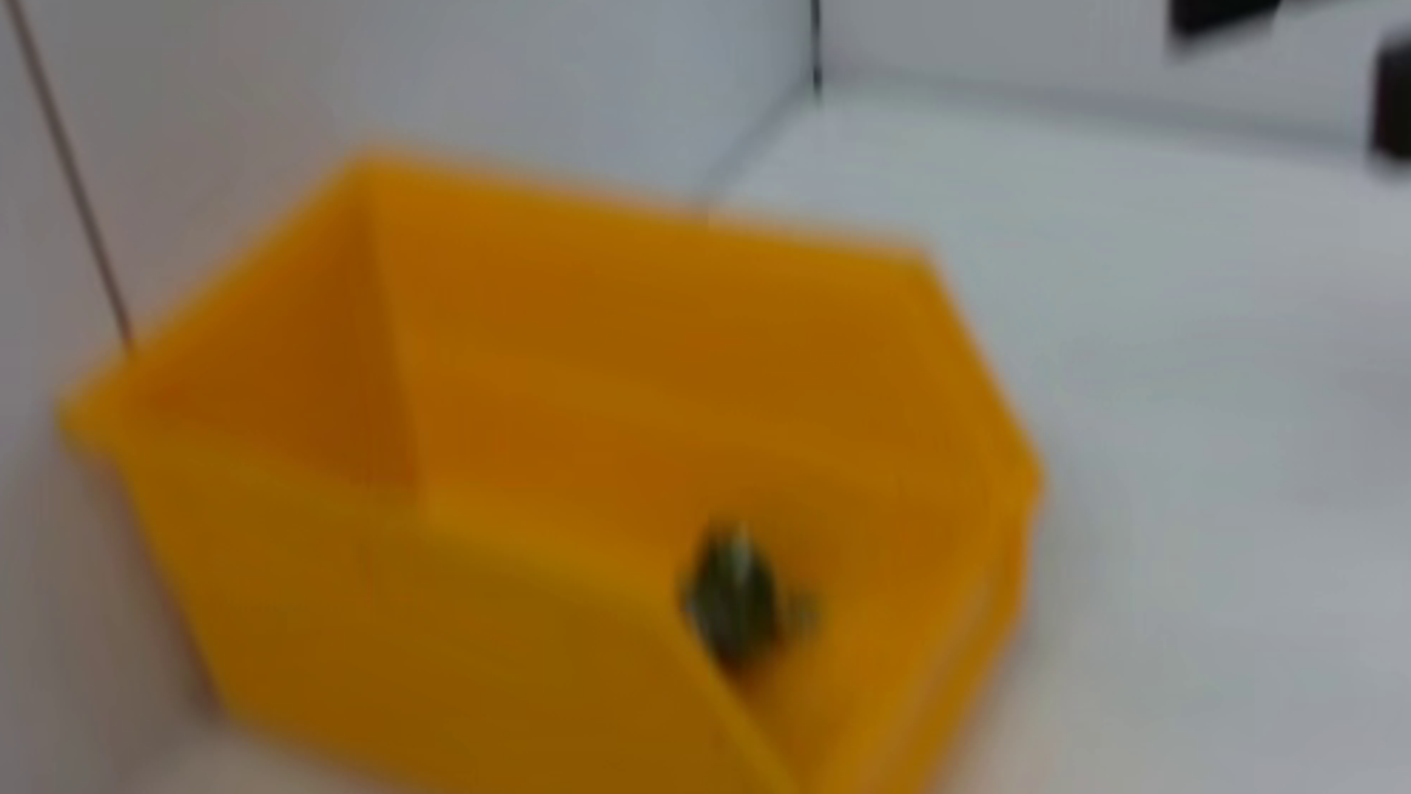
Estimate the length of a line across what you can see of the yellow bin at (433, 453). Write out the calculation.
Real size ≈ 23.6 cm
Edges: (173, 321), (994, 659)
Apparent size = √((994 - 173)² + (659 - 321)²) = 888 px
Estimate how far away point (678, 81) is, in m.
0.672
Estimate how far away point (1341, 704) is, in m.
0.449
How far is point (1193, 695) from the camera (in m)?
0.458
